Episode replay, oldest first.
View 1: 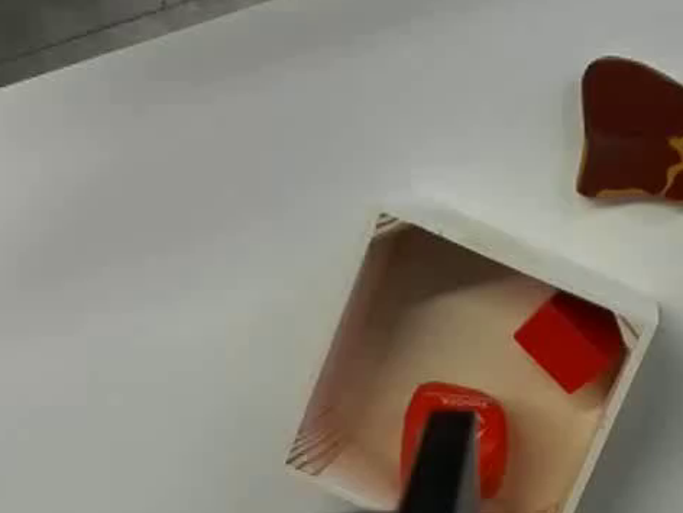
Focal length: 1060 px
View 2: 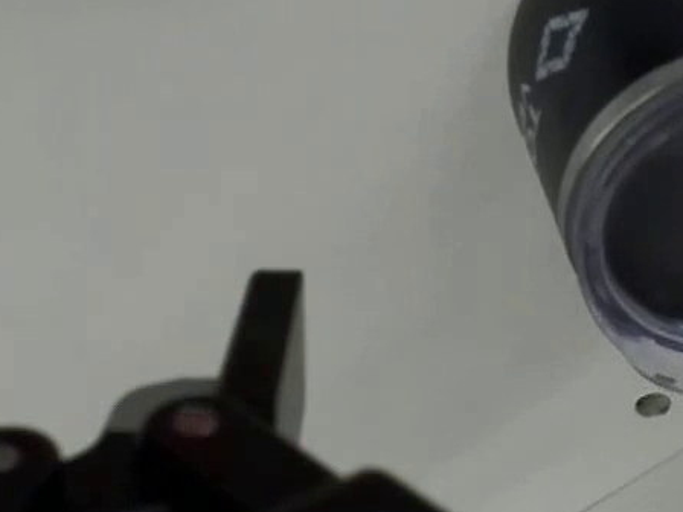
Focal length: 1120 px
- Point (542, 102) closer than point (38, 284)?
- yes
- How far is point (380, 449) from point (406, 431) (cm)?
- approximately 1.5 cm
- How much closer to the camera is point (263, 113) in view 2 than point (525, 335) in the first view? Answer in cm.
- 11.5 cm
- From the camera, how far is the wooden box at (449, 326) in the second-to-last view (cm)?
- approximately 52.0 cm
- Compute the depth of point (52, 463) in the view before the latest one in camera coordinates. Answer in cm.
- approximately 59.0 cm
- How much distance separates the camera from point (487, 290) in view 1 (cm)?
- approximately 51.3 cm
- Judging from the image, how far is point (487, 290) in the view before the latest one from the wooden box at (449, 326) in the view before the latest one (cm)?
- approximately 2.6 cm
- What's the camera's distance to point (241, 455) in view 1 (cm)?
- approximately 56.0 cm
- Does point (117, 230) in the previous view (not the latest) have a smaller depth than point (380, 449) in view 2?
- no
